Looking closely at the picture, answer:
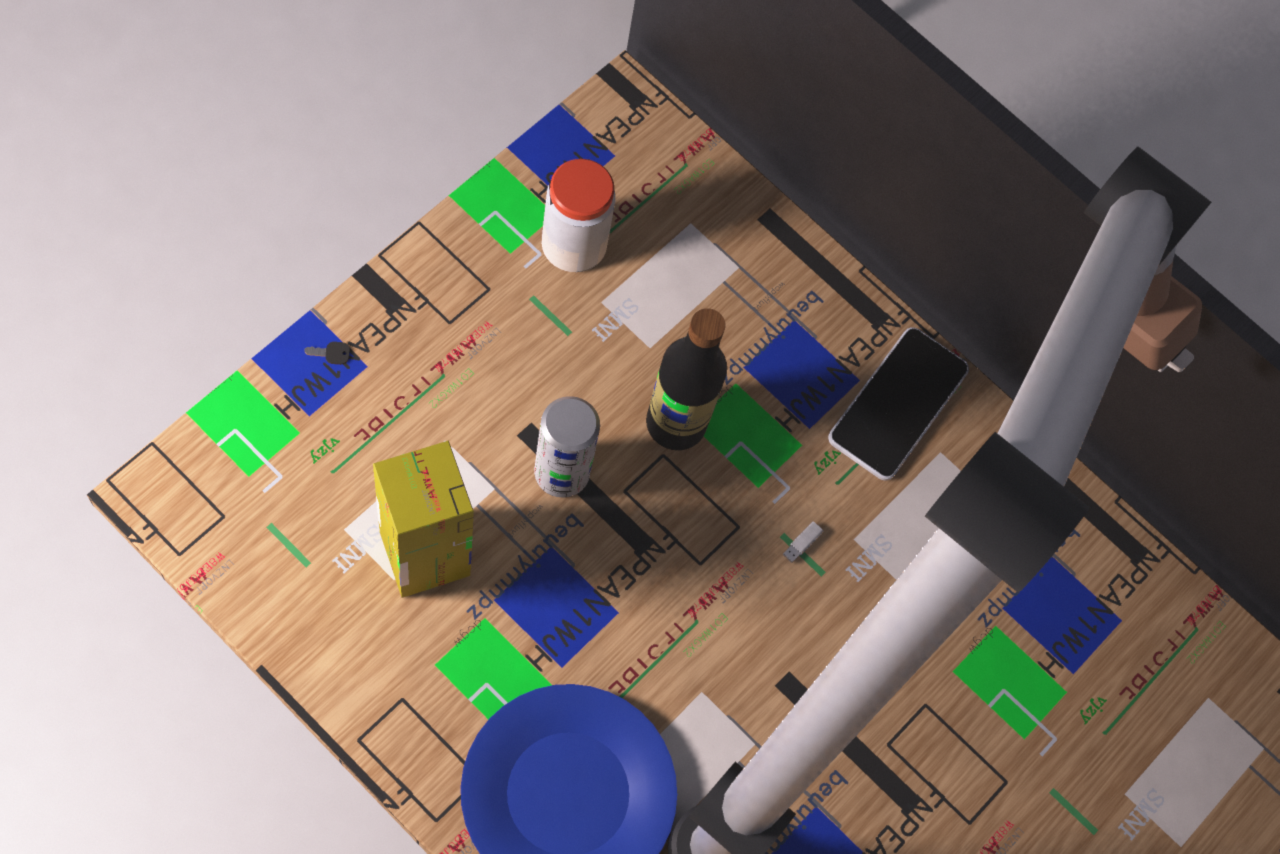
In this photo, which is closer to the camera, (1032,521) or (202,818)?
(1032,521)

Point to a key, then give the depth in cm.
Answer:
(331,352), 180.9 cm

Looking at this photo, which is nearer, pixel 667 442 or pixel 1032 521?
pixel 1032 521

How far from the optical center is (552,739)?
1695 millimetres

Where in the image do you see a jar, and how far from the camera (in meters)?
(578, 215), 1.756 meters

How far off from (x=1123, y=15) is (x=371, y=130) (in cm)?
121.7

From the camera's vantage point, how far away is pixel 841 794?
170.7 cm

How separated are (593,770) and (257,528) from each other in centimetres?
38.4

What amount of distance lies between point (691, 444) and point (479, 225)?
312mm

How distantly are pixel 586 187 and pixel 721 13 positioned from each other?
222 millimetres

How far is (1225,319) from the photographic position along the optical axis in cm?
156.0

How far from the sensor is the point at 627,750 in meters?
1.69

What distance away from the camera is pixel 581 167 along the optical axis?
1.77m

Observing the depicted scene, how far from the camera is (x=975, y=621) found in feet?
5.84

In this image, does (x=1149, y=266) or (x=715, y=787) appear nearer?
(x=1149, y=266)

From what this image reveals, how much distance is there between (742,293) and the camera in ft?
6.17

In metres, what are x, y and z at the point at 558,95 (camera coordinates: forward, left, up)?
(2.854, 0.124, 0.505)

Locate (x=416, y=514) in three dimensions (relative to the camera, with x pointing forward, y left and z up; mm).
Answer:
(1563, 186, -73)

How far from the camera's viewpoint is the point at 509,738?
1.69 metres
